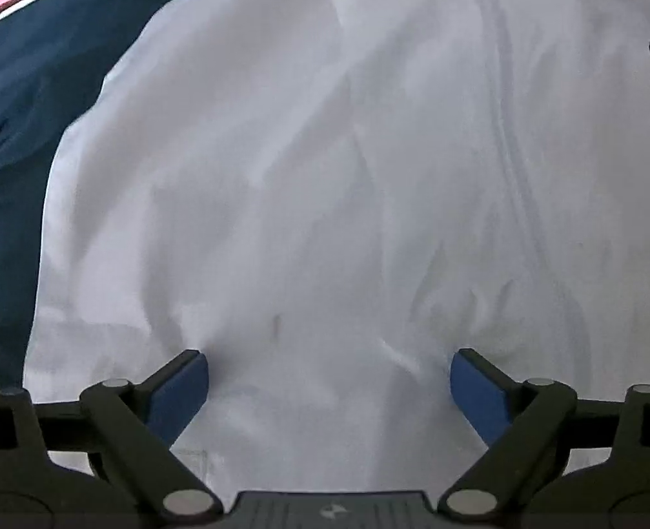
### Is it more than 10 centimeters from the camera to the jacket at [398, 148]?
Yes.

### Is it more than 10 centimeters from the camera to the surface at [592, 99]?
Yes.

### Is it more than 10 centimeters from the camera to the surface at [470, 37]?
Yes.

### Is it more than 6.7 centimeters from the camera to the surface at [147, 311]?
Yes.

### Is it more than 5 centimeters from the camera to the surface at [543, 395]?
Yes.

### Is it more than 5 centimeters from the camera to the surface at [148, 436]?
Yes.

